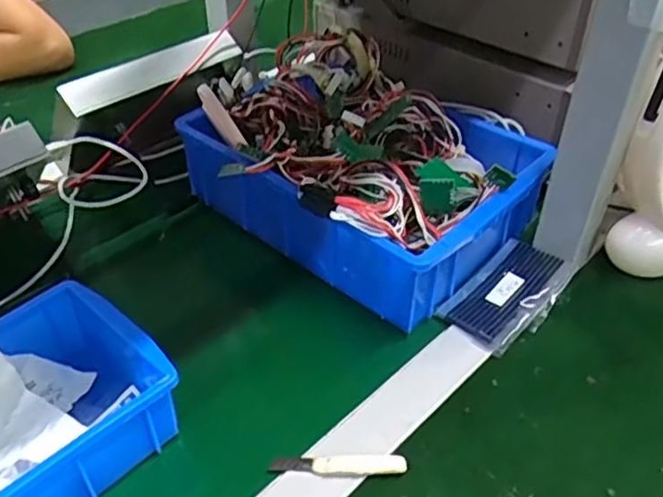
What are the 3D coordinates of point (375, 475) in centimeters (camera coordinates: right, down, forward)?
(2.8, 14.5, 41.5)

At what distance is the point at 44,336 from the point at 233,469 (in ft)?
1.072

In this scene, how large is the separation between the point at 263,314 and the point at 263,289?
2.8 cm

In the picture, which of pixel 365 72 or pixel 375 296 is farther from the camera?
pixel 365 72

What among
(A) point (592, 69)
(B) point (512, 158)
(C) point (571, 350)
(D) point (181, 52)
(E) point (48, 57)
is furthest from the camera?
(E) point (48, 57)

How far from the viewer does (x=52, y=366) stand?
0.456m

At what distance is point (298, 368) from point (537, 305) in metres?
0.247

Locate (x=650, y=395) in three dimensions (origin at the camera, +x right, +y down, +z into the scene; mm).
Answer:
(231, 106, 470)

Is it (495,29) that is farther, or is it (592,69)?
(495,29)

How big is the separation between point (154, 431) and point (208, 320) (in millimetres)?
273

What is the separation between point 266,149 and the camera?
556 mm

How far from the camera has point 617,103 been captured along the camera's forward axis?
17.68 inches

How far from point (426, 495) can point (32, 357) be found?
0.281 metres

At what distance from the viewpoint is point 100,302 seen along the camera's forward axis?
18.01 inches

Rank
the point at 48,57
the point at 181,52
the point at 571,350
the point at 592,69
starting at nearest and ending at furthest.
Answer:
1. the point at 592,69
2. the point at 571,350
3. the point at 181,52
4. the point at 48,57

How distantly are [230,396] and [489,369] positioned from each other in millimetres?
322

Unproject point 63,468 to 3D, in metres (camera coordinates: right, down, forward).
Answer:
(-0.156, 0.128, 0.378)

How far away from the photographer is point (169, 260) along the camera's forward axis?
2.236ft

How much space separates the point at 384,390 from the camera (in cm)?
46.2

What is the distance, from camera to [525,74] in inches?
24.22

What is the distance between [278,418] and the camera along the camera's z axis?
0.679 metres

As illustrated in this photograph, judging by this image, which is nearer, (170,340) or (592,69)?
(592,69)

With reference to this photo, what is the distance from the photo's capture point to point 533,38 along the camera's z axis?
58.3 centimetres
